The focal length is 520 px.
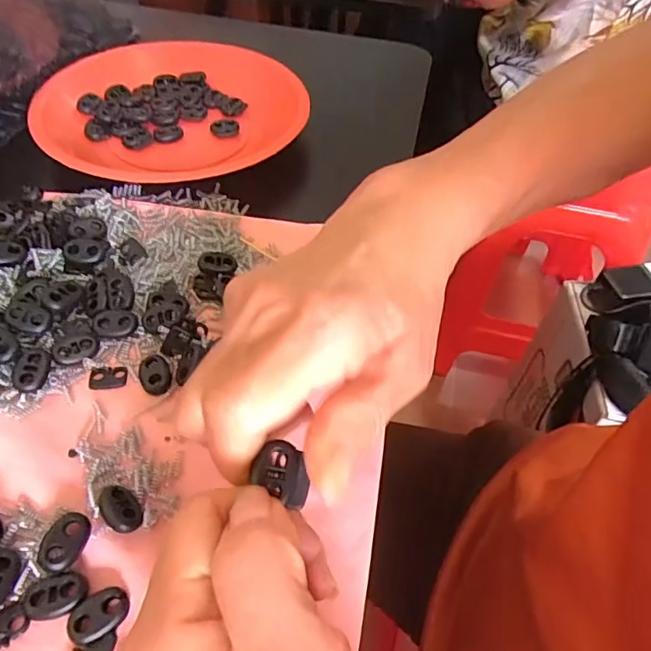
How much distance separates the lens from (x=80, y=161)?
332 millimetres

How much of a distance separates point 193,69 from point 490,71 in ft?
1.66

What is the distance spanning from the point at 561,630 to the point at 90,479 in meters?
0.22

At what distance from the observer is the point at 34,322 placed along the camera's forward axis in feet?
0.83

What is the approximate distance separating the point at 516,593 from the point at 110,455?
0.704 feet

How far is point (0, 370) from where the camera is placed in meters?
0.24

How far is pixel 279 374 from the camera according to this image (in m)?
0.15

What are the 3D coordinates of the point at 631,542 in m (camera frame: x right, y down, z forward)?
(0.126, 0.089, 0.212)

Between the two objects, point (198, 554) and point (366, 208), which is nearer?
point (198, 554)

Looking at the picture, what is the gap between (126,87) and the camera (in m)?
0.42

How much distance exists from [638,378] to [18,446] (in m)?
0.62

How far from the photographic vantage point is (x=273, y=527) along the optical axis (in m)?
0.14

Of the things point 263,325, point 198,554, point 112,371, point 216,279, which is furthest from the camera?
point 216,279

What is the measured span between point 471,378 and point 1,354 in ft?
3.46

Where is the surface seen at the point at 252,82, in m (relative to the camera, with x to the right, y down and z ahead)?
(-0.060, -0.201, 0.427)

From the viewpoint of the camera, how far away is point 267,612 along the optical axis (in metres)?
0.12

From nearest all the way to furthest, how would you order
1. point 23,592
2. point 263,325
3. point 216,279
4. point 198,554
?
point 198,554, point 263,325, point 23,592, point 216,279

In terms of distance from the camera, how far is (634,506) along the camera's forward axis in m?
0.22

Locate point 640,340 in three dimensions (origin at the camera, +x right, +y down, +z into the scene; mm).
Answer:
(378, 18, 620)

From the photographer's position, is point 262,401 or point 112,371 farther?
point 112,371

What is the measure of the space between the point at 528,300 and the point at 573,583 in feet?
2.74

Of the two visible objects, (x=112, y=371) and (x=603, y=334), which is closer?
(x=112, y=371)

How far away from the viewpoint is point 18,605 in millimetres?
192
